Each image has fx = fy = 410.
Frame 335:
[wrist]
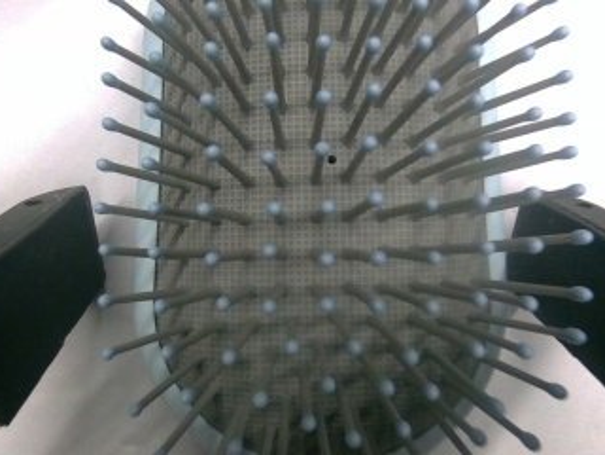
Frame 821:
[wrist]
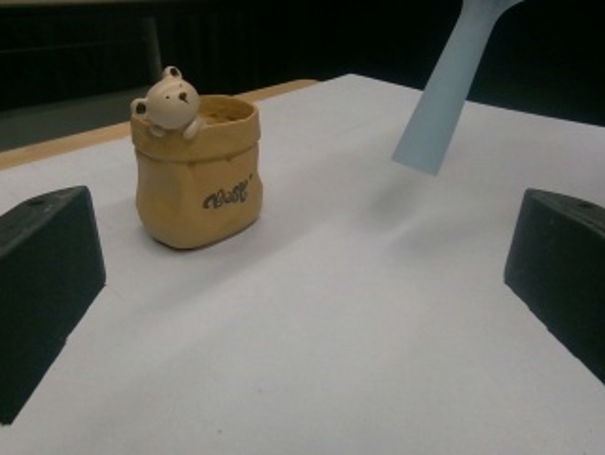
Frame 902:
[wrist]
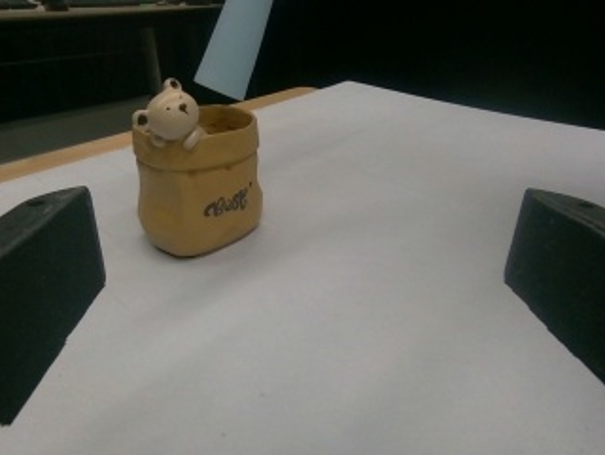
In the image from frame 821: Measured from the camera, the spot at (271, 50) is 1305 millimeters away.
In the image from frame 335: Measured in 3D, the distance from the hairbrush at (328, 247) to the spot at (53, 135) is 70 millimeters.
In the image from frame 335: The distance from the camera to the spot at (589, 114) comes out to 102 millimeters.
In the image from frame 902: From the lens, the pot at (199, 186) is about 237 millimeters away.
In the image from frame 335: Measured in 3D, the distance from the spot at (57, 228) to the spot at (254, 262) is 31 millimeters.
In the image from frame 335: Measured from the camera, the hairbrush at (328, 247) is 70 millimeters away.
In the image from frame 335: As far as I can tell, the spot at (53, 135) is 92 millimeters from the camera.
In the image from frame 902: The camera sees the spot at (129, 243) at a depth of 275 millimeters.
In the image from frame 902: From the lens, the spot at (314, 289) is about 239 millimeters away.
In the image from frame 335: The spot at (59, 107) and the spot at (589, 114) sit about 127 millimeters from each other.
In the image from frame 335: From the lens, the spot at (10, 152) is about 91 millimeters away.
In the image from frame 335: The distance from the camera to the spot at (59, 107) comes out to 93 millimeters.
